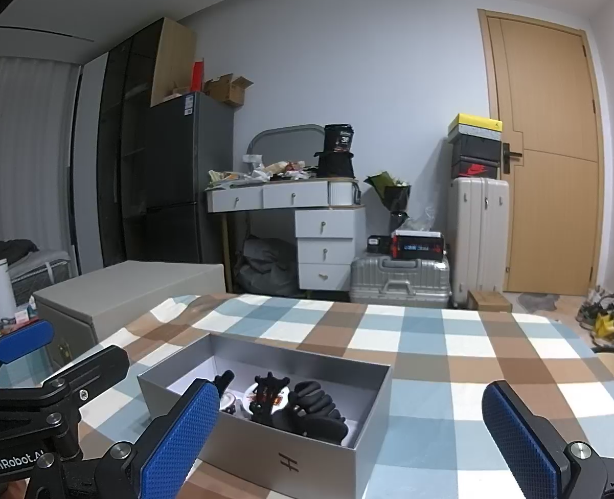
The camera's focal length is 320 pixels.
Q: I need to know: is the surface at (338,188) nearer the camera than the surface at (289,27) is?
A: yes
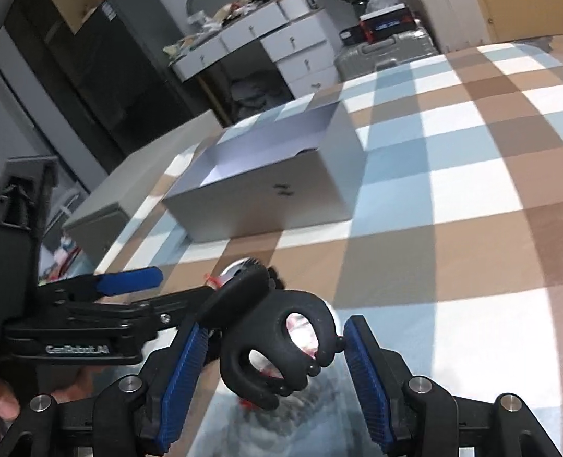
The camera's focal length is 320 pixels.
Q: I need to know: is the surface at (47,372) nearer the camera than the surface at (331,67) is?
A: yes
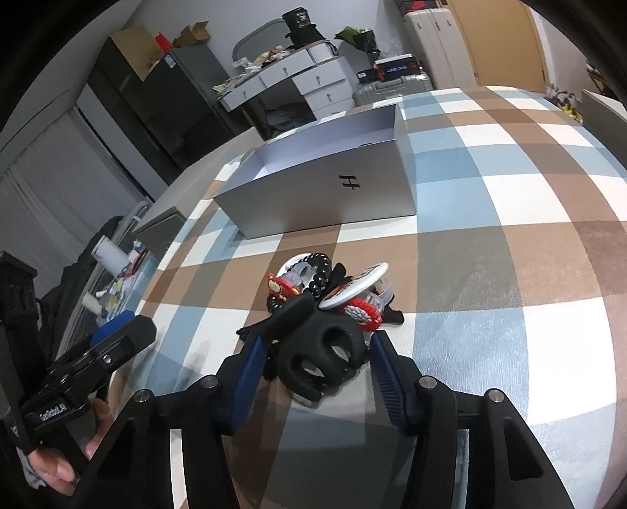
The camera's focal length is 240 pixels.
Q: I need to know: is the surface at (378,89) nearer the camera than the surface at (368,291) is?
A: no
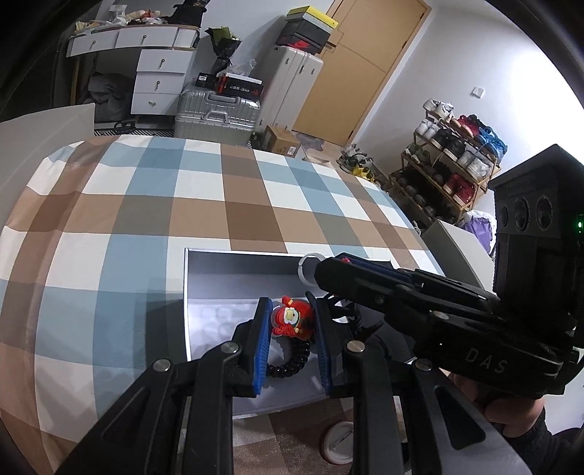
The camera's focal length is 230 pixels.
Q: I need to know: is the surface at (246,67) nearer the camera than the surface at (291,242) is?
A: no
